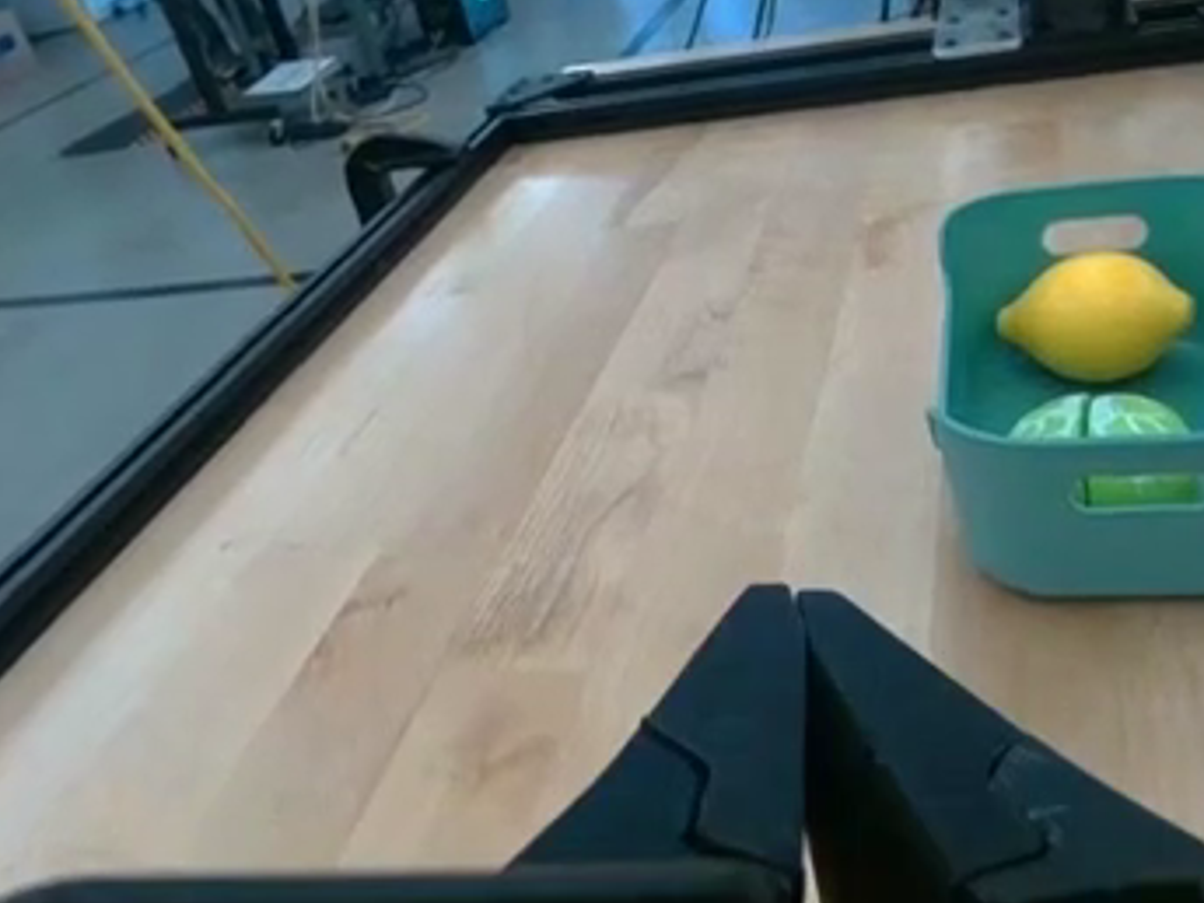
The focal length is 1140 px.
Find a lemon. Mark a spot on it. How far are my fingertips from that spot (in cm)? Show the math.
Where the fingertips would meet: pixel (807, 650), depth ≈ 11.0 cm
Lemon: pixel (1100, 313), depth ≈ 35.4 cm
Forward = object depth − fingertip depth = 35.4 − 11.0 = 24.4 cm
Right of the fingertips ≈ 11.5 cm
Down from the fingertips ≈ -6.2 cm
Distance = √(forward² + right² + down²) = √(24.4² + 11.5² + (-6.2)²) = 27.7 cm
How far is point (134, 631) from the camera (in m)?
0.377
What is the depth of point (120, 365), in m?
2.566
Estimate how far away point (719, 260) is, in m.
0.530
